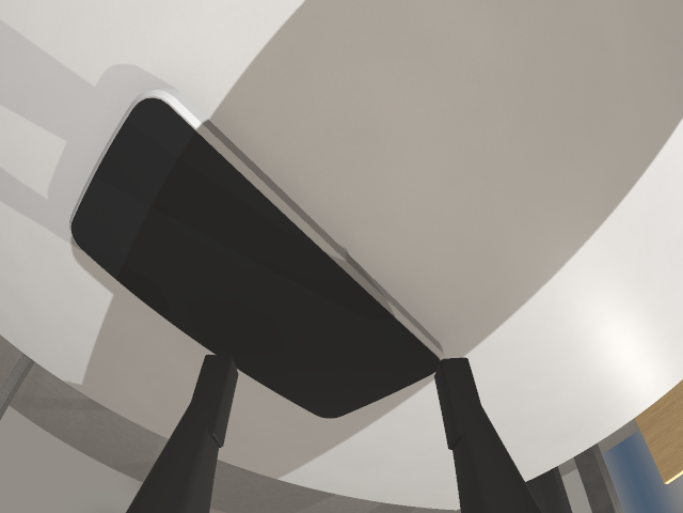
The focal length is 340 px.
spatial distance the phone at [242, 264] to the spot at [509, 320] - 4.1 in
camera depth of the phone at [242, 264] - 4.0 in
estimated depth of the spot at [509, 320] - 4.9 in
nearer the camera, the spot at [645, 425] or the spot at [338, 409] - the spot at [338, 409]
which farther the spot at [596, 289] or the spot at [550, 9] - the spot at [596, 289]
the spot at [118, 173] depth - 3.3 in
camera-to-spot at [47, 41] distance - 2.5 in
